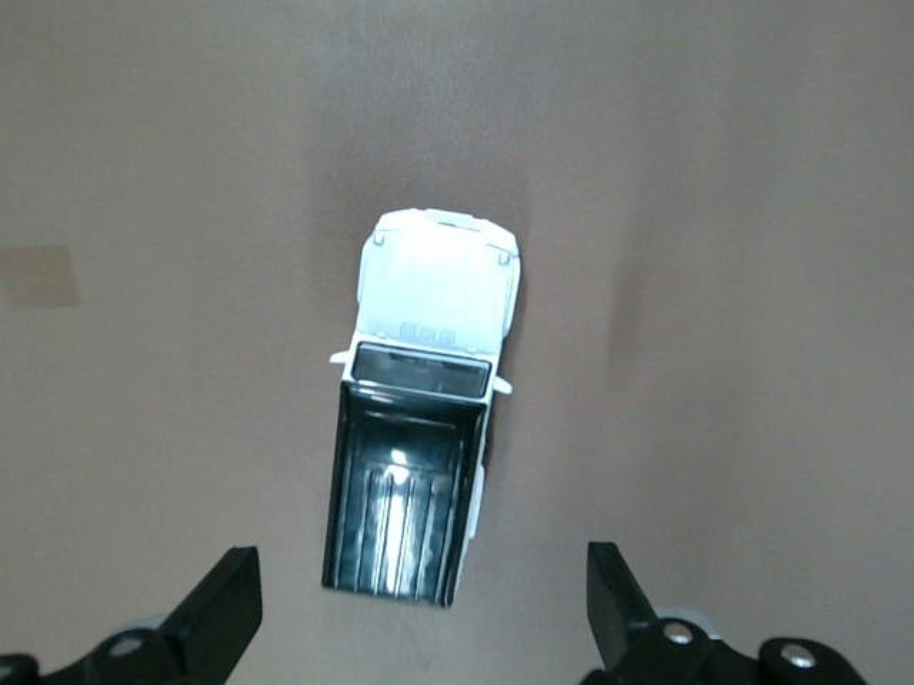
**Operator question: how far should I jog the arm left/right and up/down to center on the toy near column 439, row 274?**
0.3 centimetres to the right and 8.4 centimetres up in the gripper's own frame.

**In the direction the fingers point, how far is the toy near column 439, row 274 ahead of the jaws?**
1.6 centimetres or so.

